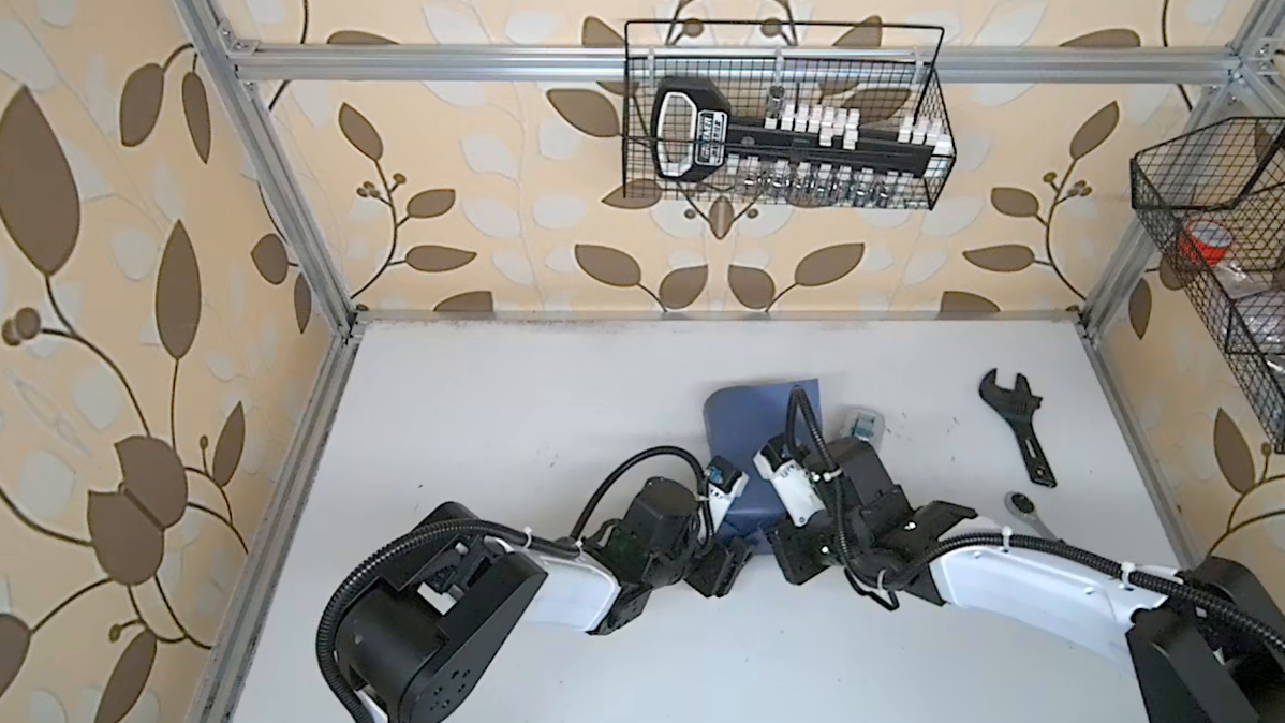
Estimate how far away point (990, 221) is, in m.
1.122
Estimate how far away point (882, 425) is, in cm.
105.1
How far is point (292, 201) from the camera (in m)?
1.081
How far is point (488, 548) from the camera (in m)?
0.565
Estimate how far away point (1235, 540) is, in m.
0.969
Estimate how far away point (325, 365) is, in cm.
123.8
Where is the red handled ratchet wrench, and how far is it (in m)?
(1016, 501), 1.003 m
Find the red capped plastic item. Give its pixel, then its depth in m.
(1204, 235), 0.895 m
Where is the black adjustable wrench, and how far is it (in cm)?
(1018, 403), 110.7 cm
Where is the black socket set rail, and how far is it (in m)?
(696, 132), 0.851 m
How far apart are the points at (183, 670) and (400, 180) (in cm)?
65.0
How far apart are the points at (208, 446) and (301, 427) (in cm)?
22.6
